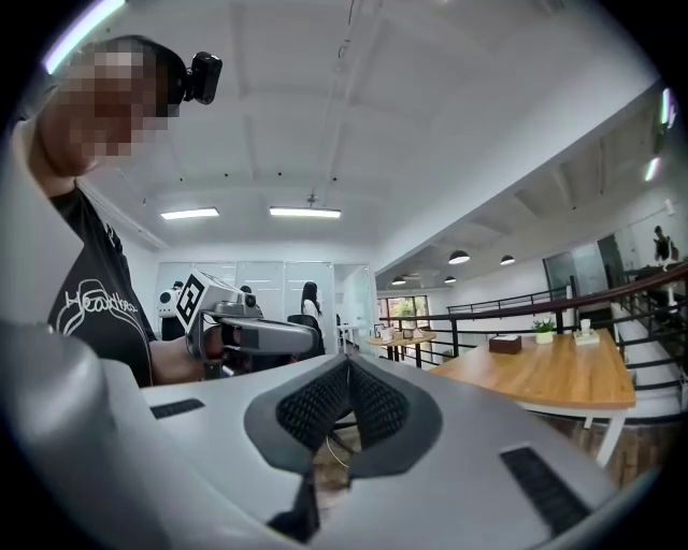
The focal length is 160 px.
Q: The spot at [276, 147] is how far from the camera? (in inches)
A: 90.8 in.
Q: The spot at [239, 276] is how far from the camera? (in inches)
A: 131.8 in.
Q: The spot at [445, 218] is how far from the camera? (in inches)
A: 82.0 in.
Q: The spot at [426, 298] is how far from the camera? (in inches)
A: 307.3 in.
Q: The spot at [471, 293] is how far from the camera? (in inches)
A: 273.3 in.
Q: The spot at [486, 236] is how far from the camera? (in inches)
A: 197.2 in.
